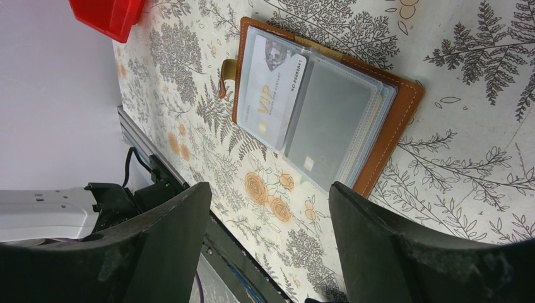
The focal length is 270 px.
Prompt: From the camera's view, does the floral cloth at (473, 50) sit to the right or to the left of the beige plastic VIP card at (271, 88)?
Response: Right

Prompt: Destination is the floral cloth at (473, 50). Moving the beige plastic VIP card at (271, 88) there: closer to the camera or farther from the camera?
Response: Closer

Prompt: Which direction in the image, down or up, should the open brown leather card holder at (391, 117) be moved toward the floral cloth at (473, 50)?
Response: Up

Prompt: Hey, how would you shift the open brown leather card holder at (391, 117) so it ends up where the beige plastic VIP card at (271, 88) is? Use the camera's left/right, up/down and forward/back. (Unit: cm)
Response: 7 centimetres left, 3 centimetres up, 6 centimetres forward

